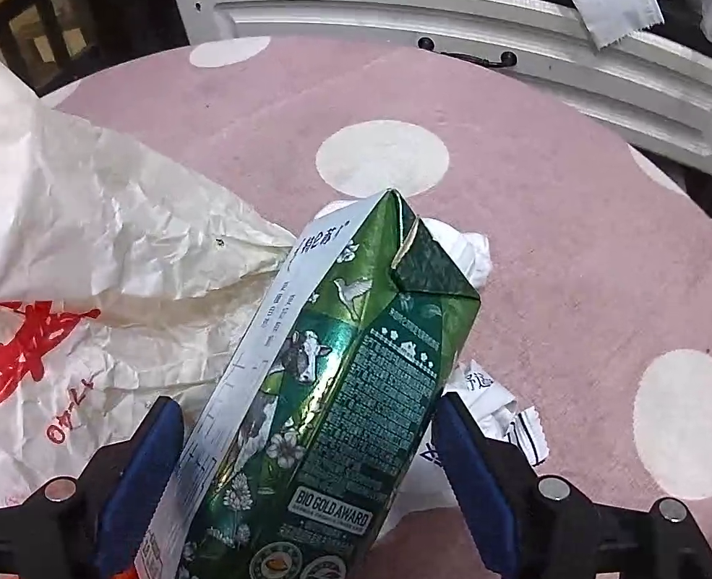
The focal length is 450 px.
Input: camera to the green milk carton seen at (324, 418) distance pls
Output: 8.8 cm.
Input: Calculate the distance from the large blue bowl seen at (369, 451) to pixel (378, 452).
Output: Not found.
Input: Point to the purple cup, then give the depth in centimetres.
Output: Not in this picture.
